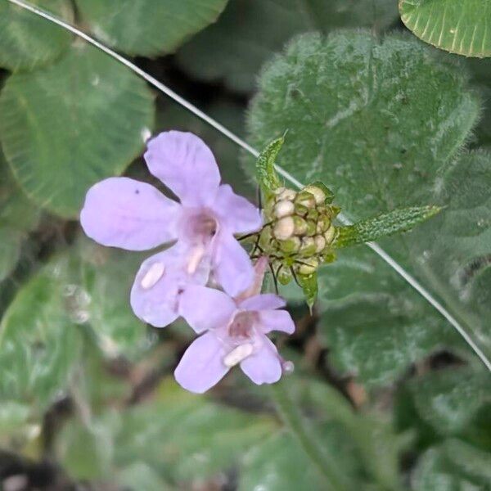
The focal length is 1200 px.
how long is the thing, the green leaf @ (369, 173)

Along its longest axis, the green leaf @ (369, 173) measures 0.033 m.

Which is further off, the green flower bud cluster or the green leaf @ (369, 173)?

When the green flower bud cluster and the green leaf @ (369, 173) are compared by camera distance, the farther is the green leaf.

